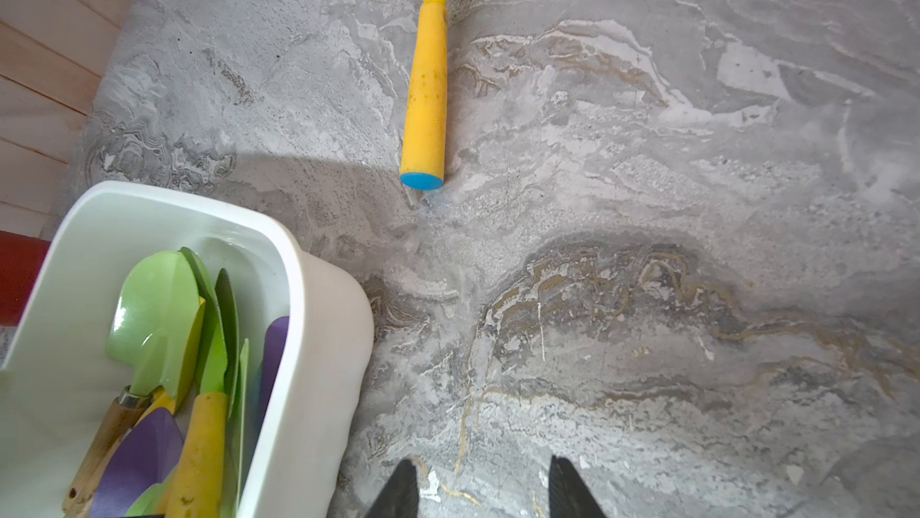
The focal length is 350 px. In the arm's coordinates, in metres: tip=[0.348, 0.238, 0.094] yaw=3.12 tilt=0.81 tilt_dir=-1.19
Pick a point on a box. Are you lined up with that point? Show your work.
Box: pixel (297, 315)
Where the gripper would land if it went straight down: (552, 438)
Error right in the picture ≈ -0.084 m
Error up in the picture ≈ 0.047 m
Picture right, in the arm's axes = (cos(yaw), sin(yaw)) = (cos(3.12), sin(3.12)) = (-1.000, 0.022)
Picture up, in the arm's axes = (-sin(yaw), cos(yaw)) = (-0.022, -1.000)
Move = error right × picture right + error up × picture up = -0.084 × (-1.000, 0.022) + 0.047 × (-0.022, -1.000) = (0.083, -0.049) m
New position = tip + move = (0.348, 0.238) + (0.083, -0.049) = (0.431, 0.189) m
Length of the move = √(0.083² + (-0.049)²) = 0.096 m
Lined up (within 0.02 m)? 0.096 ≥ 0.02, so no
